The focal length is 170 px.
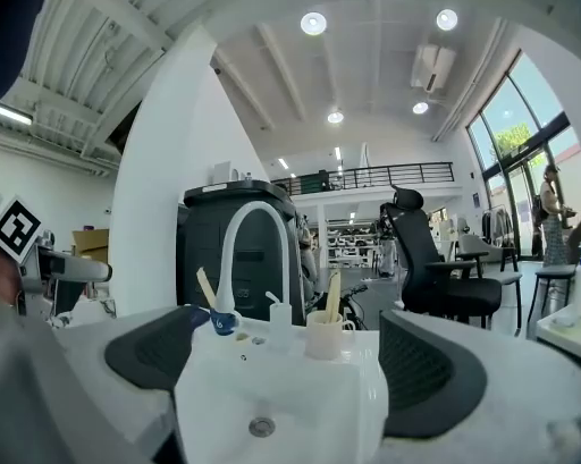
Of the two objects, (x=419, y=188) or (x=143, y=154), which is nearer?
(x=143, y=154)

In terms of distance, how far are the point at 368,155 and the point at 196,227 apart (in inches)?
244.39

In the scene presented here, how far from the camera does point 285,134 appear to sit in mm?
5930

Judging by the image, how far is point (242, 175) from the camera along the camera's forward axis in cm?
237.1

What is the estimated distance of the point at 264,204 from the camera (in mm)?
324

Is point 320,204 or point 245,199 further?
point 320,204

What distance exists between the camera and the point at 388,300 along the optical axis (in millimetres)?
2135

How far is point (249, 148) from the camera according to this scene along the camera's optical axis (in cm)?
297.4

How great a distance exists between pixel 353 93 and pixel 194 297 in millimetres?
6317

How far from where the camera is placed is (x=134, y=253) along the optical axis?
20.64 inches

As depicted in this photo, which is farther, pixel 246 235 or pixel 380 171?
pixel 380 171

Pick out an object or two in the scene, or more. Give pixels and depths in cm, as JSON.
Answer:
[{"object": "beige cup", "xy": [325, 337], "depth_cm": 33.4}, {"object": "blue cup", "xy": [222, 323], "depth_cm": 42.9}, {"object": "wooden toothbrush", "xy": [331, 295], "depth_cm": 40.1}]

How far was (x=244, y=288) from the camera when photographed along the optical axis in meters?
0.674

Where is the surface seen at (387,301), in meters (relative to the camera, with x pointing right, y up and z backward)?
(1.325, -0.946, -2.091)

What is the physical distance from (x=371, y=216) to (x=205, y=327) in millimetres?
5880

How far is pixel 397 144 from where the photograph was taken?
4.894 meters

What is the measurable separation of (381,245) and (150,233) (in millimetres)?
3940

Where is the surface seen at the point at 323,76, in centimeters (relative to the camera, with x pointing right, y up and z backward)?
(102.0, 456.0, -395.9)
